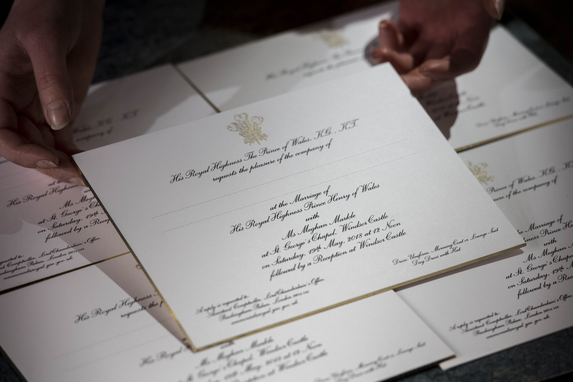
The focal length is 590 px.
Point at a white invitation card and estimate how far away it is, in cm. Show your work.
Position in the image: (293, 205)
Edges: (114, 223), (479, 188)
Size in the image = √((479 − 114)² + (223 − 188)²) = 367 px
True size ≈ 19.5 cm
Distance = focal length × true size / size in the image = 590 × 19.5 / 367 = 31.3 cm
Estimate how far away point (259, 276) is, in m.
0.299
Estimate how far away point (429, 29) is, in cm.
42.9
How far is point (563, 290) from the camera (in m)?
0.311
